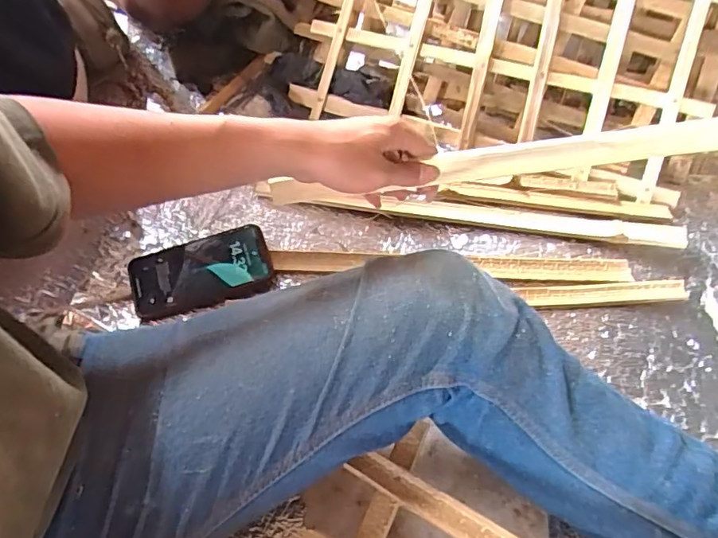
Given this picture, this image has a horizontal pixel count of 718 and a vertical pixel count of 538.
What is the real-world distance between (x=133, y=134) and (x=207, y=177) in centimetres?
6.1

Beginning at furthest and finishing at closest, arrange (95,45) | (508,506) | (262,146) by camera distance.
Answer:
1. (95,45)
2. (508,506)
3. (262,146)

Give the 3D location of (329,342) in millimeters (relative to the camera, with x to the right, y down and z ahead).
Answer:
(-23, 58, 410)

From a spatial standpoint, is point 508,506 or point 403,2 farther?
point 403,2

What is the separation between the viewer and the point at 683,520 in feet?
1.408

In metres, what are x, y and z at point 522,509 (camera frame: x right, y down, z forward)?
(0.157, 0.232, 0.504)

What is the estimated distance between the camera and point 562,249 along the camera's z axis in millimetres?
631

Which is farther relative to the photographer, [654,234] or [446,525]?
[654,234]

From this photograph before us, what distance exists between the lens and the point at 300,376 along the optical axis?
1.324ft

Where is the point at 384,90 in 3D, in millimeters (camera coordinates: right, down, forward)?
(35, -242, 708)

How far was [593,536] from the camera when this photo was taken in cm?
46.0

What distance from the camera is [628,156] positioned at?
44.8 centimetres

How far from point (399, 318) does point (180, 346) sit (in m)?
0.178

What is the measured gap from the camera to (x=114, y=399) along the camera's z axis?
39.0 cm

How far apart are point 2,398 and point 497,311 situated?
0.347m

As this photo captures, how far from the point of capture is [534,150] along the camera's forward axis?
0.448m

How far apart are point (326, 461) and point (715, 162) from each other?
65.1 cm

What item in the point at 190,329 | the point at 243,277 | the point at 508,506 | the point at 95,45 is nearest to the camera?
the point at 190,329

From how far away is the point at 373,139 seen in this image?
0.417 meters

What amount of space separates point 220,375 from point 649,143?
399 millimetres

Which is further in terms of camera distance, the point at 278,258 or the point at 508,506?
the point at 278,258

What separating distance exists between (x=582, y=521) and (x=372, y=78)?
0.560m

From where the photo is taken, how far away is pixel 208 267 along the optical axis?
0.604m
